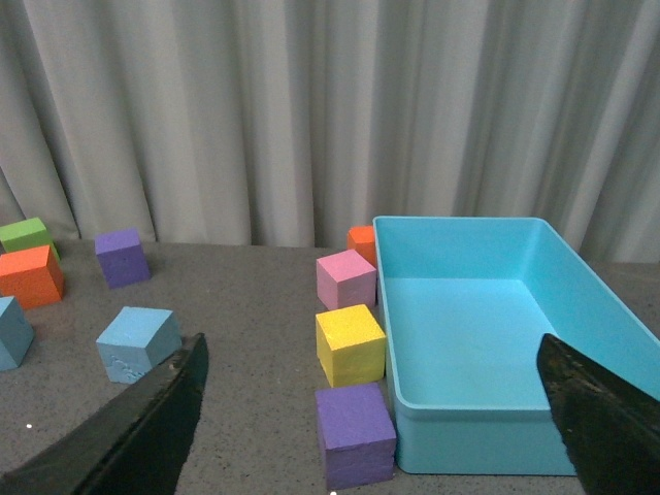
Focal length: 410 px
how far away is point [85, 188] from the camera in this shot
Report lengths in cm.
Answer:
approx. 65.5 centimetres
Can you tell me which is farther away, point [45, 228] or point [176, 413]?
Answer:
point [45, 228]
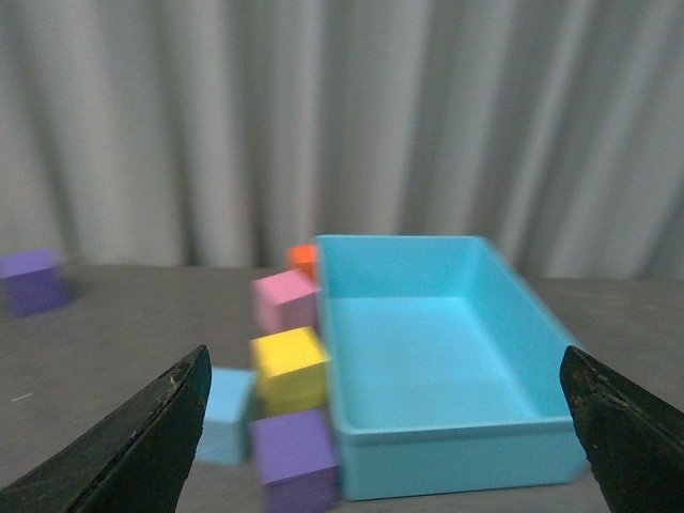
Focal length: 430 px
how far away is point [338, 90] from the camera in this shot
Report lengths in cm.
Answer:
approx. 61.4 centimetres
Can you tell me which is farther away, point [403, 486] or point [77, 93]?
Answer:
point [77, 93]
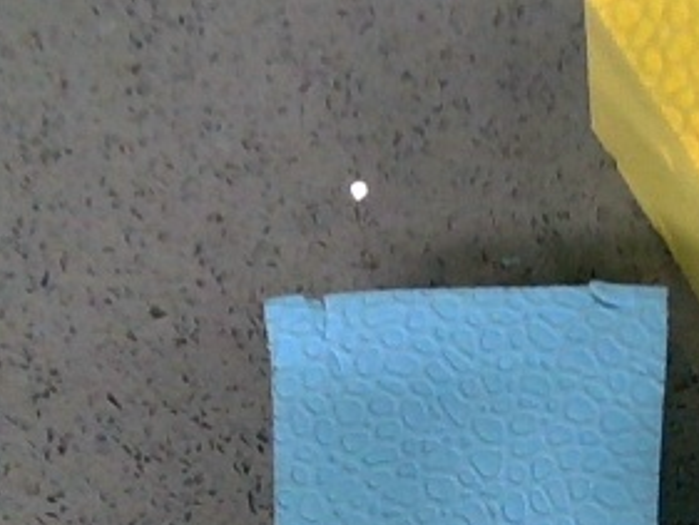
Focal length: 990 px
how far away is point [26, 225] from the camera in this shot
Report lengths in cm.
Answer:
approx. 22.7 centimetres
Can you tell me which is farther away, point [192, 170] or point [538, 334]?
Answer:
point [192, 170]
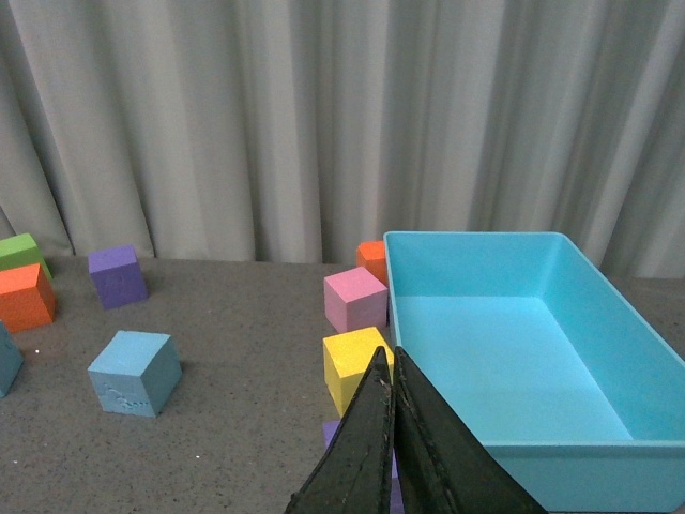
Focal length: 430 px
how far away is point [411, 268] from the camera in this shot
Report lengths in cm.
Answer:
approx. 59.0 centimetres
Can you tell me which is farther away, point [360, 437] or point [282, 448]?
Answer:
point [282, 448]
